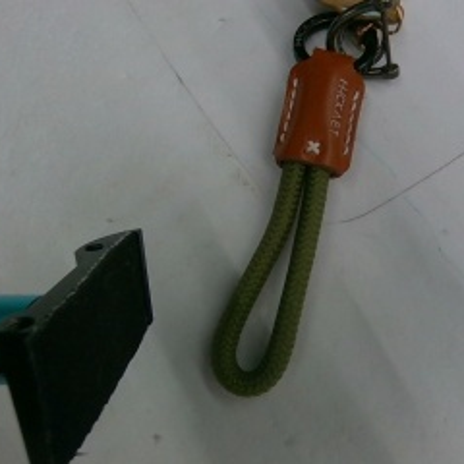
### What's the actual width across the brown leather tag located at (325, 86)?
0.9in.

### What depth would a depth sensor at the camera report for the brown leather tag located at (325, 86)?
4.8in.

